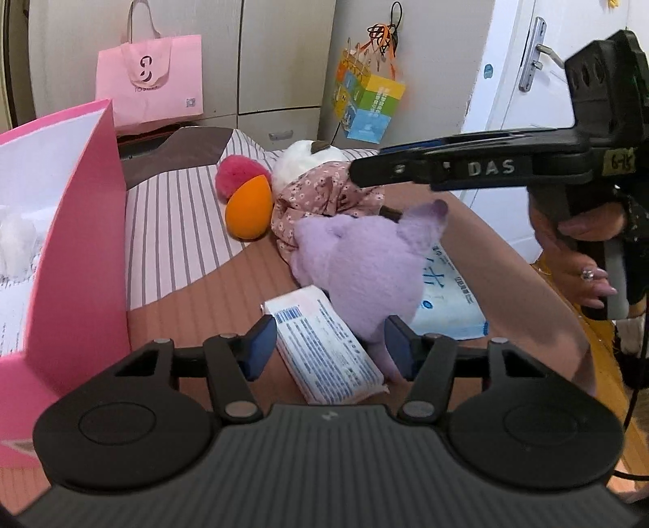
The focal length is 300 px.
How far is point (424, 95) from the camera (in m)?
0.661
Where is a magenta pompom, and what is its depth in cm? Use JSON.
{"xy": [235, 175], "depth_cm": 26.5}
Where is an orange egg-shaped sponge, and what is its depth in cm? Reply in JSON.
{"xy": [248, 213], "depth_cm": 23.5}
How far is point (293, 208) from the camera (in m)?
0.221
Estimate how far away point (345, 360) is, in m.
0.158
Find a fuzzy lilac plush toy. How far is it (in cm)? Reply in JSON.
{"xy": [361, 264], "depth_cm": 16.4}
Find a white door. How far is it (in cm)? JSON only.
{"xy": [515, 81], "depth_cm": 54.6}
